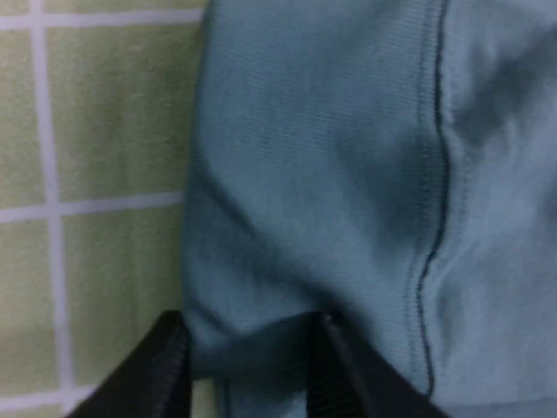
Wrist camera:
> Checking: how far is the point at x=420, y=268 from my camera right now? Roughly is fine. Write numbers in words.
eleven centimetres
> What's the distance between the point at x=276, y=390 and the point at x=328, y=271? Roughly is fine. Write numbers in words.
three centimetres
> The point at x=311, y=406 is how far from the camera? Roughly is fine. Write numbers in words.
eleven centimetres
